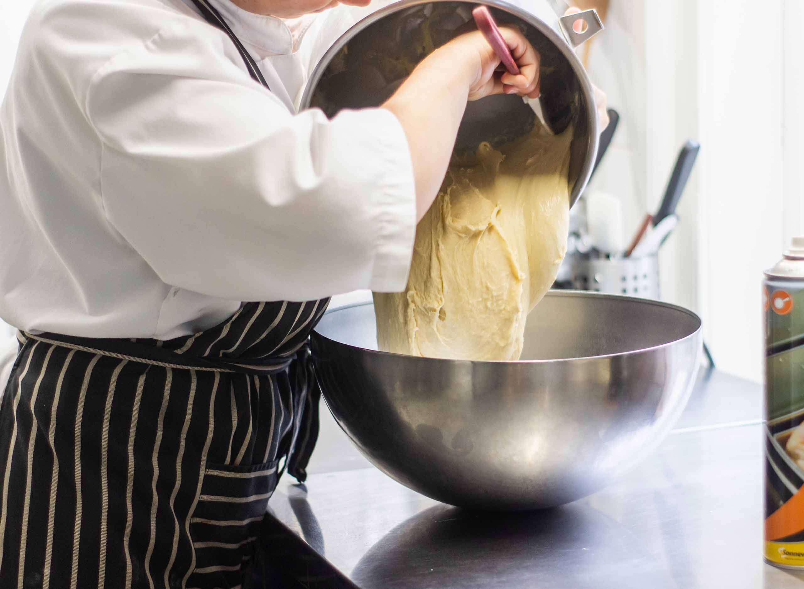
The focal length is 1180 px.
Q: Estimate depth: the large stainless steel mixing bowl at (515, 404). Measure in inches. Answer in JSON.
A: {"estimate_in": 45.4}
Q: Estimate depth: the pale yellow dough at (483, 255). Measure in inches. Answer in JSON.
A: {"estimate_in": 52.6}
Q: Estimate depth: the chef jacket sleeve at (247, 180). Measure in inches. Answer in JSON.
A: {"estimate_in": 40.8}
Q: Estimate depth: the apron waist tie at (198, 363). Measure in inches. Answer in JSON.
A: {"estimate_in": 48.5}
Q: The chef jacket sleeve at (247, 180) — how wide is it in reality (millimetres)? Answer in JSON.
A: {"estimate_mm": 183}
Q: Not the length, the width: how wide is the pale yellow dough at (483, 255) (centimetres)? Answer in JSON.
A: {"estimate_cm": 16.2}
